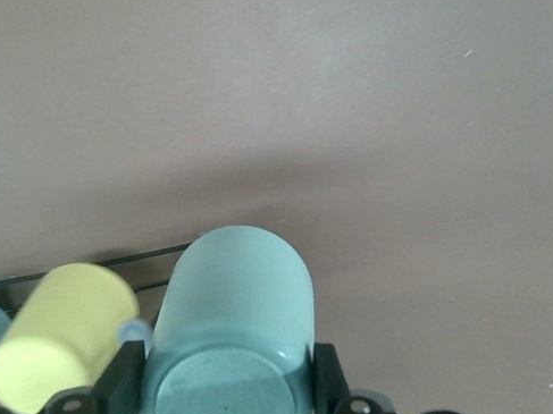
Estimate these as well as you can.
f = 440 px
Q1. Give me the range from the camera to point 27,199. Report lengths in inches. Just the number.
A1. 15.1

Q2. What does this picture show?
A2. A light blue-green cup sits between black gripper fingers, beside a pale yellow cup and thin dark rails, against a plain greyish surface.

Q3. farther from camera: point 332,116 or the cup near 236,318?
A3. point 332,116

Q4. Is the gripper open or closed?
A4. Open, with its fingers apart

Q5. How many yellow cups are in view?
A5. One

